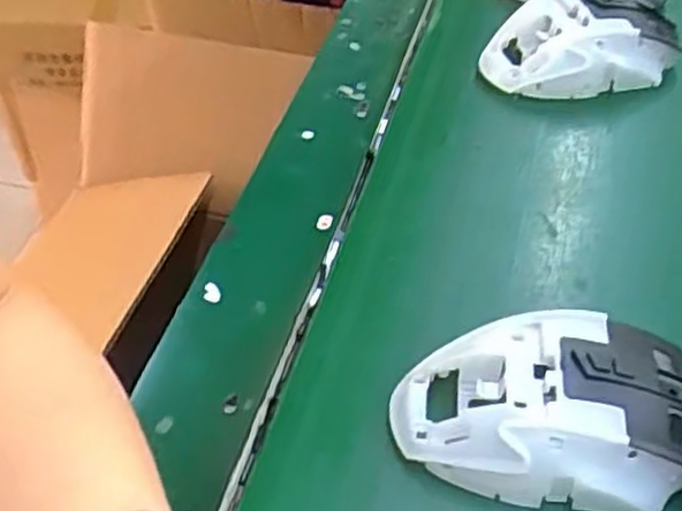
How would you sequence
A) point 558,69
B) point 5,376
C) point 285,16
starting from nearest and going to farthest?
point 5,376, point 558,69, point 285,16

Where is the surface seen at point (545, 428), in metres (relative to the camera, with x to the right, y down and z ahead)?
(0.068, 0.058, 0.272)

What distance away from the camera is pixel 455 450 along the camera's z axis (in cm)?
28.2

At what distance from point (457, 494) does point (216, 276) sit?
14.0 cm

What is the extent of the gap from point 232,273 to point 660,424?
0.184 m

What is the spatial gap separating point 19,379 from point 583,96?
320mm

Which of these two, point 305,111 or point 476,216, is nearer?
point 476,216

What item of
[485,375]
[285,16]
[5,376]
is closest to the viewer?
[5,376]

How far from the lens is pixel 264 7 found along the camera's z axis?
1166 millimetres

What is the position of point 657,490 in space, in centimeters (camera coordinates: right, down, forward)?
(10.6, 7.9, 27.3)

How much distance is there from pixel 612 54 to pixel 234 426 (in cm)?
28.2

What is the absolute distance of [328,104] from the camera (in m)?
0.442

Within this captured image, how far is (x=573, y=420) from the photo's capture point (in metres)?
0.272

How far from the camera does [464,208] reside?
394 mm

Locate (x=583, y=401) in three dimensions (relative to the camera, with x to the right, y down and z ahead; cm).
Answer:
(8.1, 4.9, 27.3)

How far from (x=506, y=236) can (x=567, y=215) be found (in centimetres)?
3.2

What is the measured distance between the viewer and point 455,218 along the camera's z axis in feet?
1.284

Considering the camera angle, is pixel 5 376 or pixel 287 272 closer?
pixel 5 376

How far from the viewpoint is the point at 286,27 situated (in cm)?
116.1

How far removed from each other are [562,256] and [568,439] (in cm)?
11.8

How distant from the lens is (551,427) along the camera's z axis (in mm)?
272

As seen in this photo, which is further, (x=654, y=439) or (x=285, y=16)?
(x=285, y=16)

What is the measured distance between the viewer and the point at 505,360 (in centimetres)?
29.1
